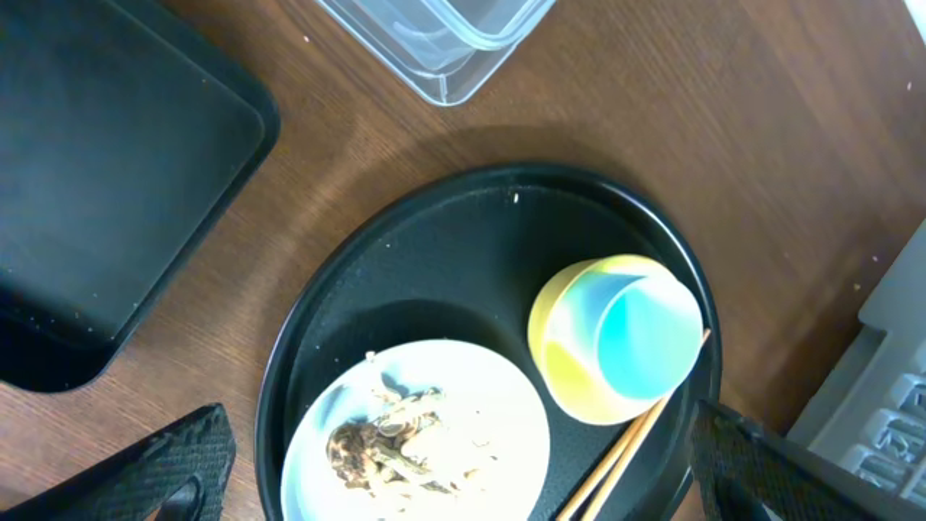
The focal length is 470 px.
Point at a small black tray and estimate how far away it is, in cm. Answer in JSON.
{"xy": [439, 272], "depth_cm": 32.3}
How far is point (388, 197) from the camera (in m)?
0.308
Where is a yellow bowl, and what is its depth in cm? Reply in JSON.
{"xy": [583, 395], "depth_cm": 30.5}
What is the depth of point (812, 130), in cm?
42.4
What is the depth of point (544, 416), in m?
0.355
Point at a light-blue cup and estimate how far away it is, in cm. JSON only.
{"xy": [634, 327], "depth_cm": 32.8}
